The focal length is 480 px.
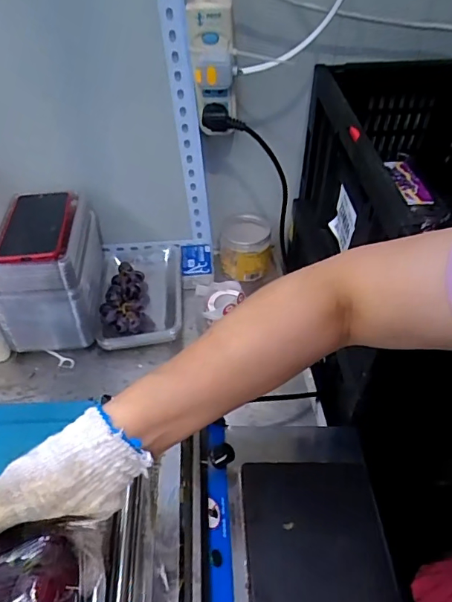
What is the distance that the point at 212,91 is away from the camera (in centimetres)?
61.8

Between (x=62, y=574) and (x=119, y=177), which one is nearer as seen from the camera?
(x=62, y=574)

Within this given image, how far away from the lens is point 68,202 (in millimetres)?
716

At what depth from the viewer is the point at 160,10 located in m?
0.595

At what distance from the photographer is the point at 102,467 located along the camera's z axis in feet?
1.000

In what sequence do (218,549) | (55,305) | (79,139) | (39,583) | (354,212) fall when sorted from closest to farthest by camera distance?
(39,583) < (218,549) < (354,212) < (55,305) < (79,139)

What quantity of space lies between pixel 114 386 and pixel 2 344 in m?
0.175

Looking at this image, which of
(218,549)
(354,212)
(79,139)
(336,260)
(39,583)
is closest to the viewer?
(39,583)

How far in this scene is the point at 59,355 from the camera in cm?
72.7

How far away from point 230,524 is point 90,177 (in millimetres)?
586

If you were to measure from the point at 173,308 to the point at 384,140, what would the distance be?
0.428 m

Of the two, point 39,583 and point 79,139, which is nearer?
point 39,583

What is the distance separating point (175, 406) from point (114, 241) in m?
0.579

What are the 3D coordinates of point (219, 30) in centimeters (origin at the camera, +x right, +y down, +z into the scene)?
(-0.8, -32.5, 57.3)

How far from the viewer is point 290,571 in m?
0.410

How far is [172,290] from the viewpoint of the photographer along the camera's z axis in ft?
2.697

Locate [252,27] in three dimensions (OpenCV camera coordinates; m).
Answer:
(0.033, -0.342, 0.594)

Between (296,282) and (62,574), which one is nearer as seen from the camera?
(62,574)

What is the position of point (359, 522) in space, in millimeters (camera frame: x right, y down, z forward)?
(125, 208, 447)

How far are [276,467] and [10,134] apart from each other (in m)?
0.624

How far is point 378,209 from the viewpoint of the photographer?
0.487 m

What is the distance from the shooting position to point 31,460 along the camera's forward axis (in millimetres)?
293

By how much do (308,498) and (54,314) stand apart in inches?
16.46
